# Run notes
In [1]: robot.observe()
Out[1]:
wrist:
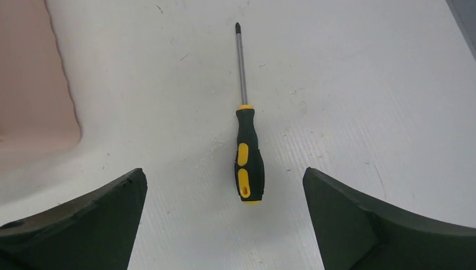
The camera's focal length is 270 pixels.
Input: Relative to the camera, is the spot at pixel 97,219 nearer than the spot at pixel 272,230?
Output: Yep
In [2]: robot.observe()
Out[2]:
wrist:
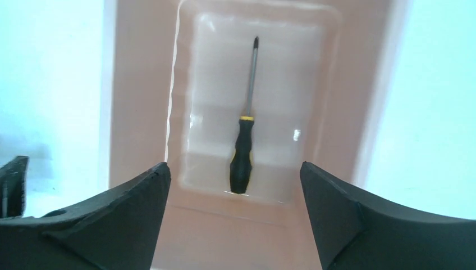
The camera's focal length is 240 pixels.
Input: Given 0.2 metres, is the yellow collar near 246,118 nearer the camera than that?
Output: Nope
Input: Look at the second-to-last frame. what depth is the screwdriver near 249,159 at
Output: 0.273 metres
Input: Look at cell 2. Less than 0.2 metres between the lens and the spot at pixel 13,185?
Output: Nope
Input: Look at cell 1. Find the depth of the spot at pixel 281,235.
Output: 0.286 metres
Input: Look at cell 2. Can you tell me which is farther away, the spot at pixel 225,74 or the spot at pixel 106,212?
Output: The spot at pixel 225,74
